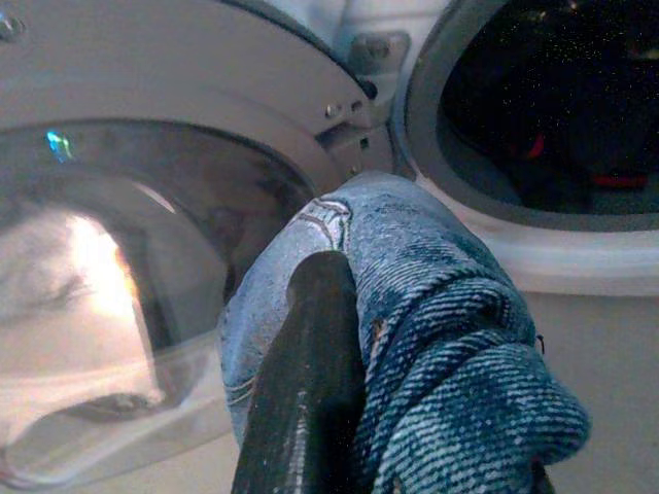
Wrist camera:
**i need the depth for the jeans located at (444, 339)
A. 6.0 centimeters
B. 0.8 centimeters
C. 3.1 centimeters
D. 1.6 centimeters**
A

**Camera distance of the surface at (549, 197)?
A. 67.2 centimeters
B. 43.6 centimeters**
B

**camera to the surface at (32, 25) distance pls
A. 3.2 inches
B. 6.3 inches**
B

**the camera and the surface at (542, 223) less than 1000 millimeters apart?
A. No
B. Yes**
B

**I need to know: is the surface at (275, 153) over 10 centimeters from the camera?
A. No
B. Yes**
B

